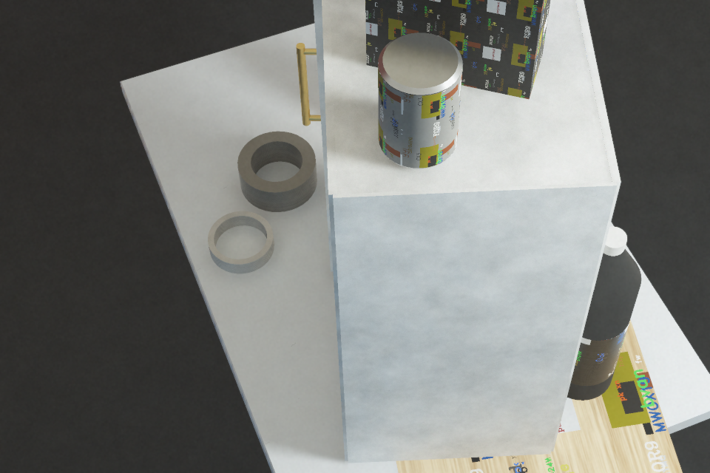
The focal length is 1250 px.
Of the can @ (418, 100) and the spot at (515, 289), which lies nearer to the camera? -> The can @ (418, 100)
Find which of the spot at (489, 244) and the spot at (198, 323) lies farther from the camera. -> The spot at (198, 323)
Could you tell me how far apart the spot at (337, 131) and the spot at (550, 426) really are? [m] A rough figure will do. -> 0.6 m
